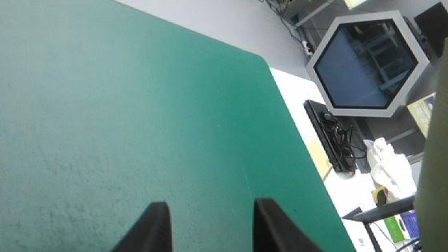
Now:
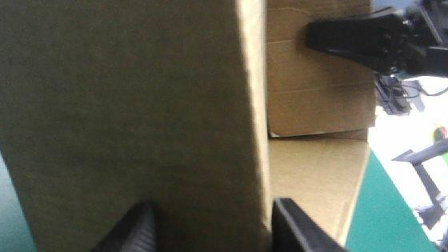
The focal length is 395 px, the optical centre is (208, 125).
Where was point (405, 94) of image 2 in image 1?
[352, 154]
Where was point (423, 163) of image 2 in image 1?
[370, 224]
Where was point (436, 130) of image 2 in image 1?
[380, 191]
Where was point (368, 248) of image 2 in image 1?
out of view
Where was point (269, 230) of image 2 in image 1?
moved
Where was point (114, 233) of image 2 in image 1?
on the gripper
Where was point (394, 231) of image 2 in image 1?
out of view
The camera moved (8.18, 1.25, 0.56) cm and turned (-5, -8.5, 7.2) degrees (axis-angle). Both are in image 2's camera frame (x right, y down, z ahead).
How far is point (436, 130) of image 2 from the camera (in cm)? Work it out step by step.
Same point in image 1: (380, 191)
Lens distortion: small
Without the rotation = (380, 191) rotated by (5, 8.5, -7.2) degrees = (459, 133)
Shift in x = 459 - 436 = 23 px
Pixels from centre = 459 - 208 = 251 px
Depth = (focal length · move right - pixels from centre · move ahead) / shift = (395 · 8.18 - 251 · 0.56) / 23 = (3231.1 - 140.56) / 23 = 3090.54 / 23 = 134.4 cm
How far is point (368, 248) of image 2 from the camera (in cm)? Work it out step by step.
Same point in image 1: out of view, so can't triangulate
Depth by eye ≈ 68.5 cm
